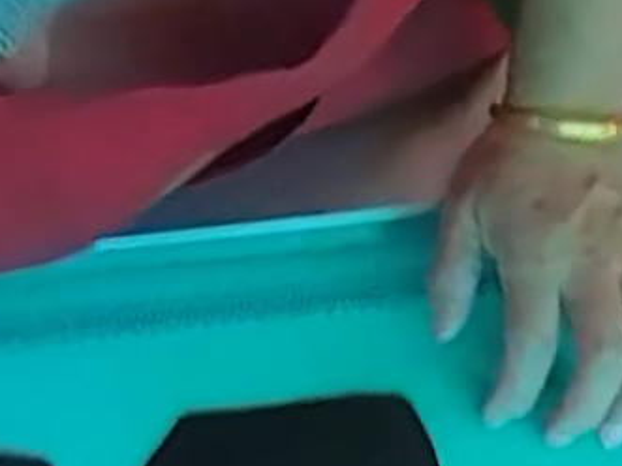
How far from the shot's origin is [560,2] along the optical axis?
0.515m

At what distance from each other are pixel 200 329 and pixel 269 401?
44 mm

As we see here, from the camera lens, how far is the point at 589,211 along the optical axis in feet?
1.721

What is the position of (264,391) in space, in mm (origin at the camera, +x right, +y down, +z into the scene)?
(-20, 69, 530)

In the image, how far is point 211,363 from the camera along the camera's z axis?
532 millimetres

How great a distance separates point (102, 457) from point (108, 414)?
2.0 cm

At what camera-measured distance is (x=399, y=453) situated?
51.6 cm

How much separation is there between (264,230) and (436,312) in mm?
88

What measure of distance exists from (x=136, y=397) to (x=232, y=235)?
0.289 feet

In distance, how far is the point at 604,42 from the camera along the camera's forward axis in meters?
0.519

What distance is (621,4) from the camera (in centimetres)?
50.7

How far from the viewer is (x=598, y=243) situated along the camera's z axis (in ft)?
1.690

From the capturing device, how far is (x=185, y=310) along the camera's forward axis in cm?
54.0

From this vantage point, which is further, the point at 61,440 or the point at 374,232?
the point at 374,232

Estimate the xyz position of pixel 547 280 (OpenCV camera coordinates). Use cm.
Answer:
(9.5, 2.0, 50.9)

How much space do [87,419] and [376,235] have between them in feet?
0.504

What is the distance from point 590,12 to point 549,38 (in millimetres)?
22

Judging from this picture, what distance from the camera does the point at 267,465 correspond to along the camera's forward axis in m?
0.510

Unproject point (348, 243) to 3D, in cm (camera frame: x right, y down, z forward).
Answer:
(1.7, 0.5, 55.4)
